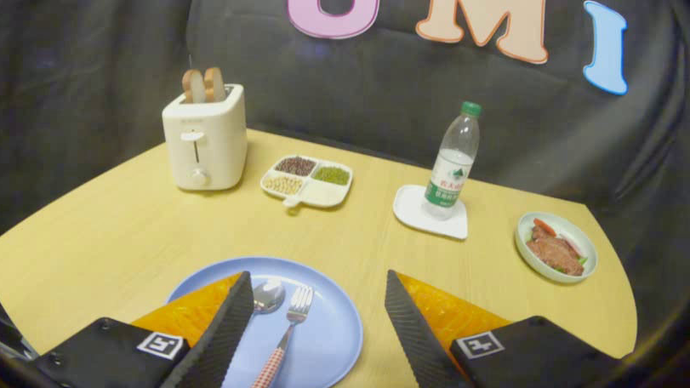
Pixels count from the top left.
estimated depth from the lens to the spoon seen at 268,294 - 11.6 in
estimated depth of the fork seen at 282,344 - 9.6 in
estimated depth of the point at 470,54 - 21.0 in
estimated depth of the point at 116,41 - 19.5 in
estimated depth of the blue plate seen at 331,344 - 10.0 in
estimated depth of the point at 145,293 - 10.2 in
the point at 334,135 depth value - 29.6 in
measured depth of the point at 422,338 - 3.5 in
